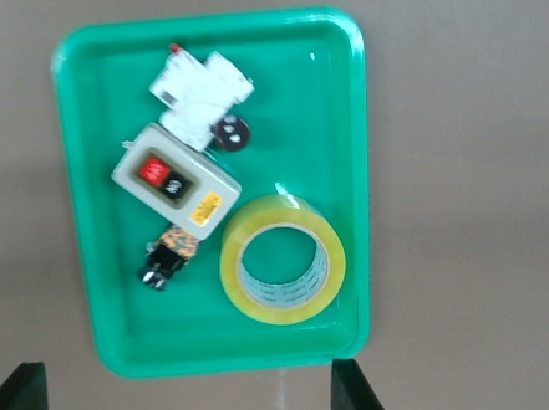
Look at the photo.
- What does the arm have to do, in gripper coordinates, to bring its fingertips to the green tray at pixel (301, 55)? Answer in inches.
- It's 3.2 inches right, 6.2 inches up and 10.9 inches forward in the gripper's frame.
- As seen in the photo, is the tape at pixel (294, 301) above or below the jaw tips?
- In the photo, the tape at pixel (294, 301) is above the jaw tips.
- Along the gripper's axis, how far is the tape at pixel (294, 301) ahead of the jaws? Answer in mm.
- 275 millimetres.
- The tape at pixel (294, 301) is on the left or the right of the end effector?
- I'm going with right.
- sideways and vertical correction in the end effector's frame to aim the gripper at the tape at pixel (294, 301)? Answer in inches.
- Aligning the claw with the tape at pixel (294, 301) in the gripper frame takes 3.0 inches right and 2.6 inches down.
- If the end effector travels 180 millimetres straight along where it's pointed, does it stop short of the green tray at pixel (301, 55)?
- yes
